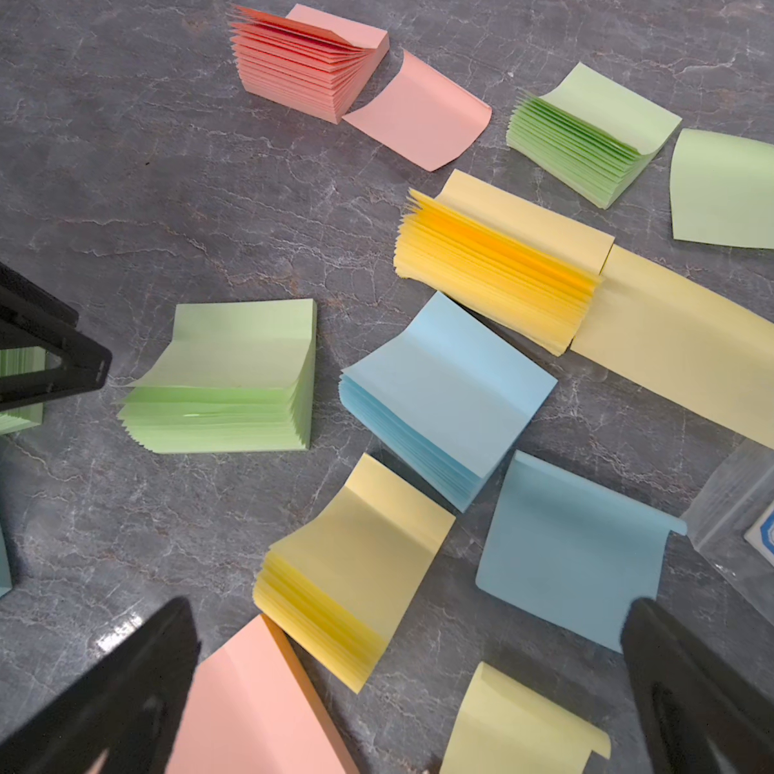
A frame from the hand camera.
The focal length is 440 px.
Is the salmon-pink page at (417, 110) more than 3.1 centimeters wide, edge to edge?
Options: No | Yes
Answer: Yes
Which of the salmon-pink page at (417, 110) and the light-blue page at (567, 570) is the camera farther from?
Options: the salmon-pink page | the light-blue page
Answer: the salmon-pink page
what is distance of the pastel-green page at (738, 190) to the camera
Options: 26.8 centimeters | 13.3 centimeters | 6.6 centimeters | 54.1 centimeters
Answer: 26.8 centimeters
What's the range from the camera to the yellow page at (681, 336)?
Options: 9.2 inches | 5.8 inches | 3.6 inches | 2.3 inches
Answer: 9.2 inches
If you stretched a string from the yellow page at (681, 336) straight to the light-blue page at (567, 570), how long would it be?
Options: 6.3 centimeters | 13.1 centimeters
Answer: 13.1 centimeters
